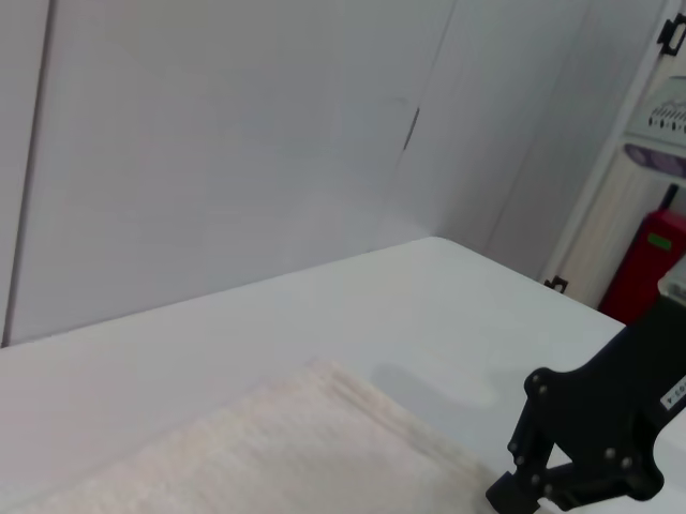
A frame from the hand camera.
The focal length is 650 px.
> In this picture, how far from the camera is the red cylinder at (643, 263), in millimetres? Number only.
2181
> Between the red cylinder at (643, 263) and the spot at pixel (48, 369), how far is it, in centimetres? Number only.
216.3
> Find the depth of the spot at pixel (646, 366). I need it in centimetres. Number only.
31.8
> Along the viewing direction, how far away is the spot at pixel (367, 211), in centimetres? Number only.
64.7
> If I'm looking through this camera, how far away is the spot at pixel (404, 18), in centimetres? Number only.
54.0
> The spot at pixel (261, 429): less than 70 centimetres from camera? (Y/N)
Y
